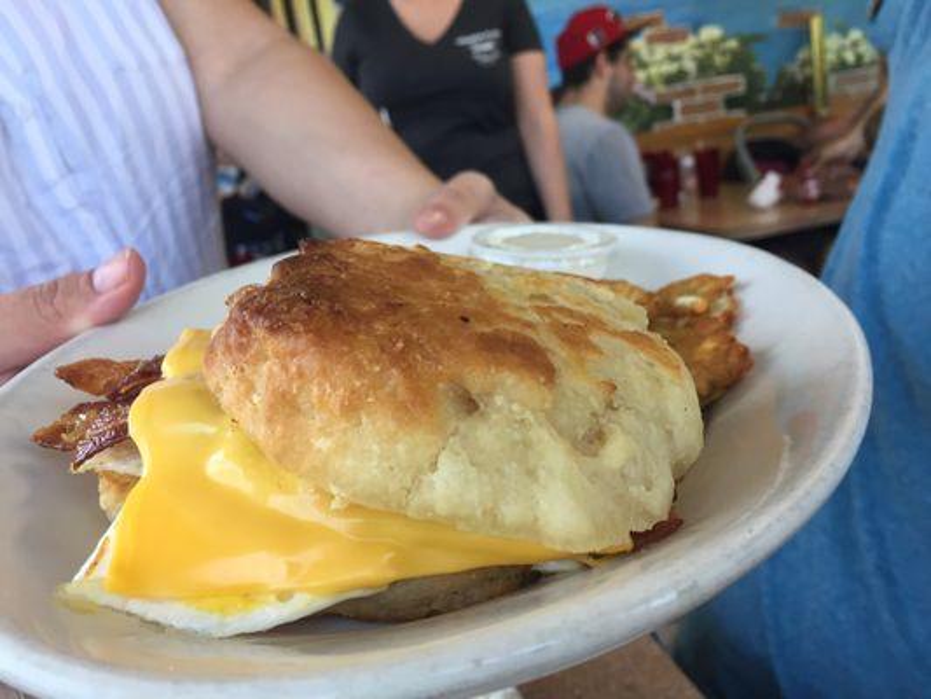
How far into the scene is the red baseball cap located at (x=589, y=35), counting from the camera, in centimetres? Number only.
424.9
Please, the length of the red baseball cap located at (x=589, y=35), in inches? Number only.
9.3
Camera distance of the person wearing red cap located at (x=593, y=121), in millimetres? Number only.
3988
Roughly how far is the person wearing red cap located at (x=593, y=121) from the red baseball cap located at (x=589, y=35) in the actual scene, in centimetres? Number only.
41.1
